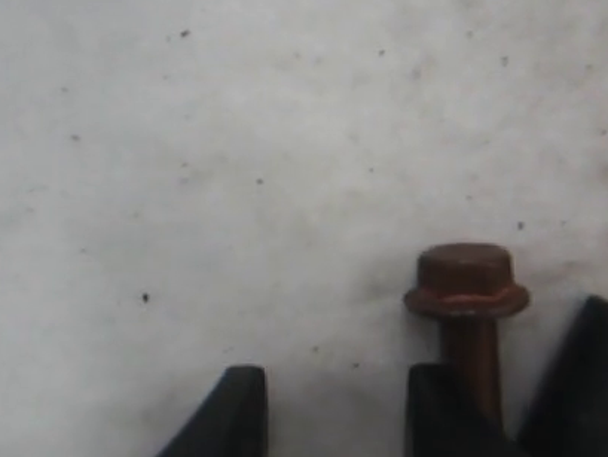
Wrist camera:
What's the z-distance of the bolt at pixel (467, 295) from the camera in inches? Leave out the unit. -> 4.5
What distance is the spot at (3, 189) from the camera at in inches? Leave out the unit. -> 5.0
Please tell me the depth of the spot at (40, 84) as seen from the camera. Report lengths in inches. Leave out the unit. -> 4.9
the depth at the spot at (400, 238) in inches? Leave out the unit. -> 5.1
